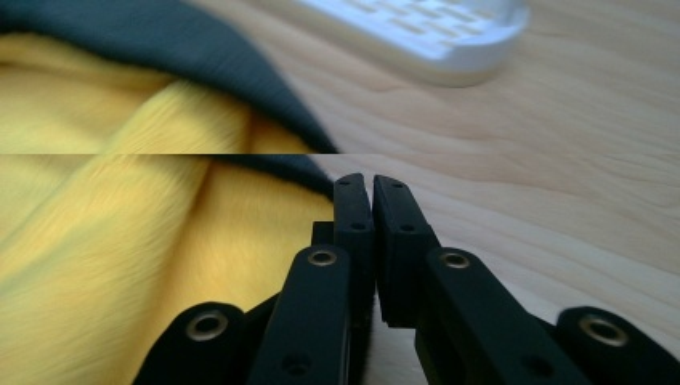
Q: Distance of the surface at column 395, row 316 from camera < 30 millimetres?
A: no
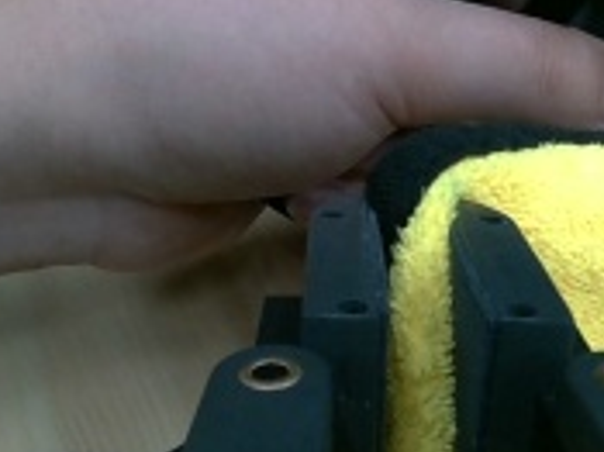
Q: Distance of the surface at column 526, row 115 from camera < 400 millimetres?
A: yes
